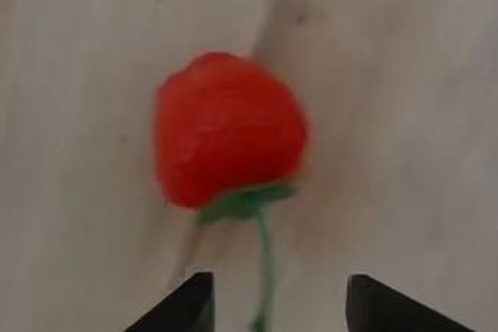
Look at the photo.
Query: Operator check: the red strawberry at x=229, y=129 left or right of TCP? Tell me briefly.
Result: Going by the photo, left.
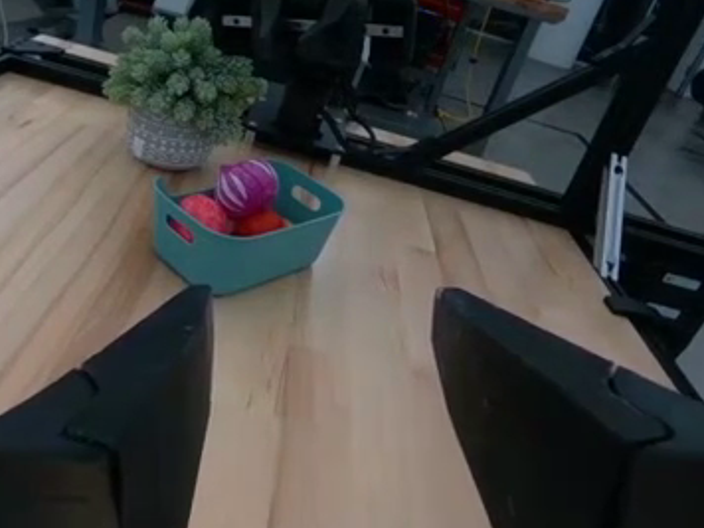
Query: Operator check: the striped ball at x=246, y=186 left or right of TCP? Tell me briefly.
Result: Going by the photo, left.
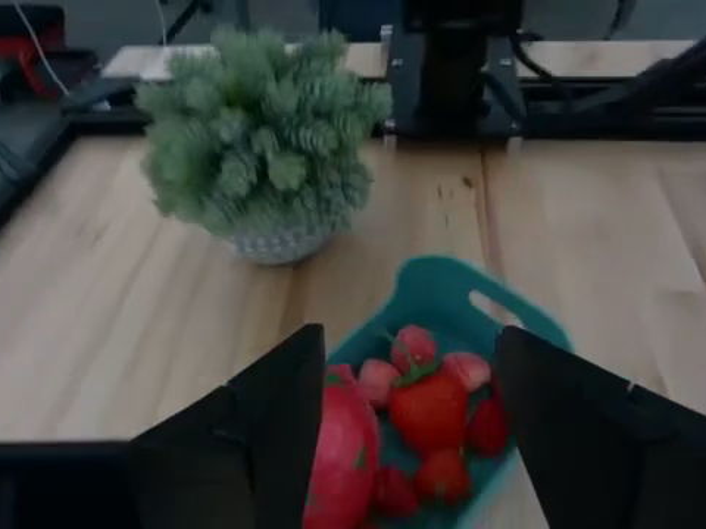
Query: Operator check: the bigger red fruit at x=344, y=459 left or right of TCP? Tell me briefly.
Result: Going by the photo, left.
